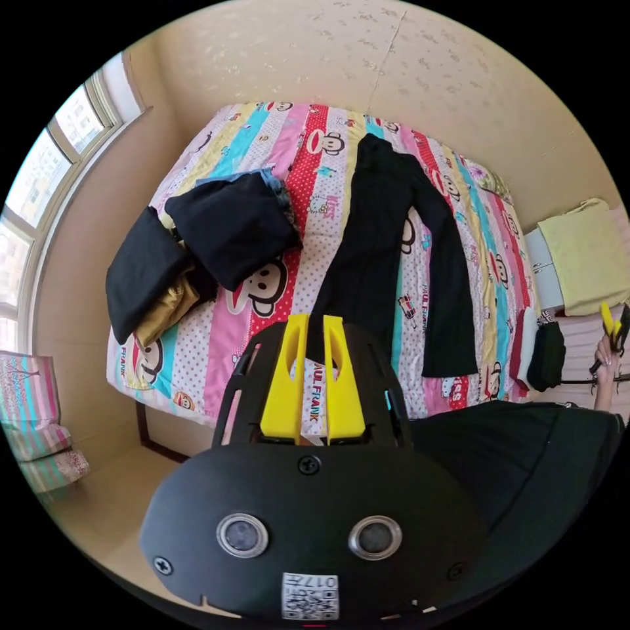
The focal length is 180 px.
Query: How far off is point x=468, y=282 from whoever took this picture (cm)? Roughly is fine. Digits only.
Result: 52
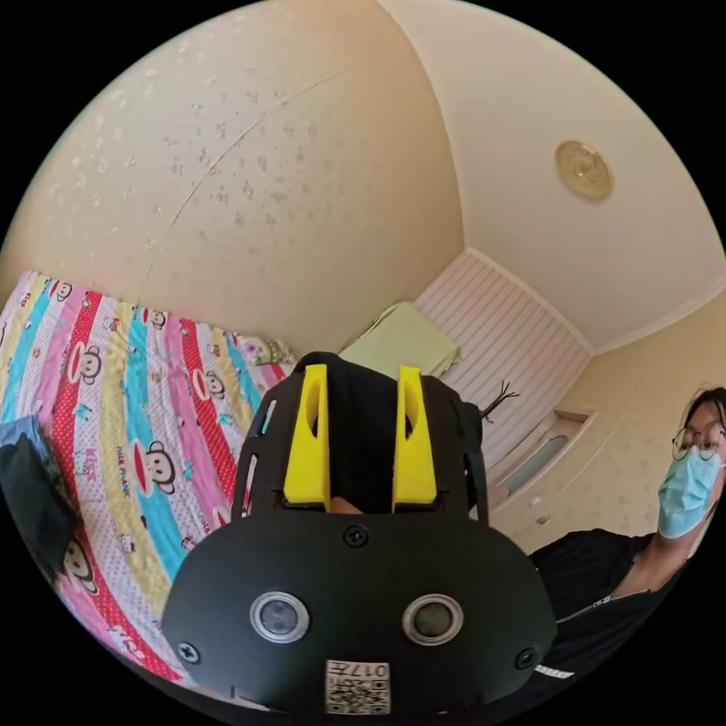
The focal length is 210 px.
Query: How far off is point x=295, y=272 from whoever took this picture (cm)? Roughly is fine. Digits only.
Result: 124
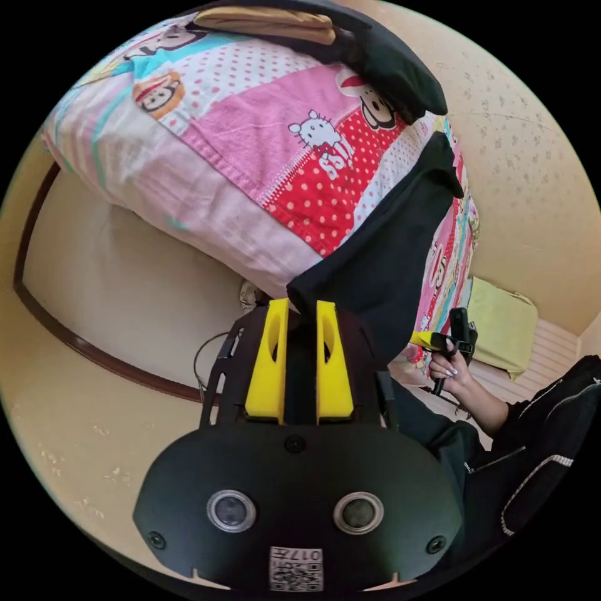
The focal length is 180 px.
Query: How far off is point x=330, y=218 from whoever took this picture (cm)? Roughly is fine. Digits only.
Result: 19
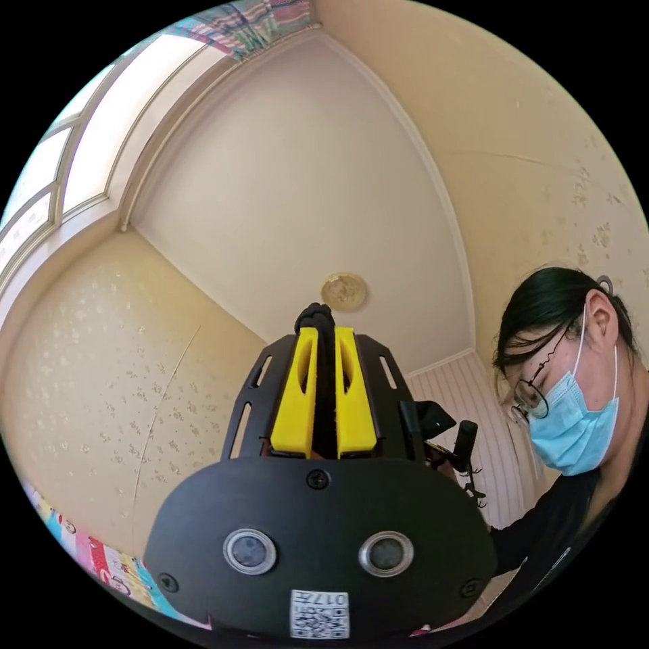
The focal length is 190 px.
Query: How far off is point x=209, y=324 from whoever took this picture (cm)? Roughly is fine. Digits only.
Result: 147
